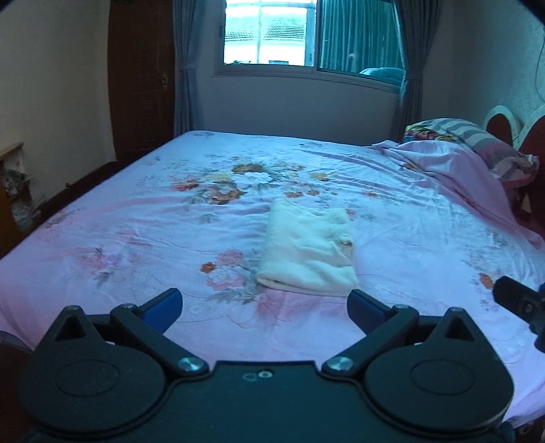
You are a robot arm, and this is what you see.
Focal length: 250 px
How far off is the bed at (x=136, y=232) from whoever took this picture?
Approx. 0.578 m
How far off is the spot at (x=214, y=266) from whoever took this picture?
Approx. 0.486 m
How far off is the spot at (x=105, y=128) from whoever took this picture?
Approx. 2.240 m
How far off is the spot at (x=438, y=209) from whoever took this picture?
Approx. 0.734 m
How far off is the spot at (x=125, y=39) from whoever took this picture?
Approx. 1.717 m
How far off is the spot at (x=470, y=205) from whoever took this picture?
Approx. 0.778 m
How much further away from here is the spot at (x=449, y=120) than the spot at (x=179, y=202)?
Approx. 0.309 m
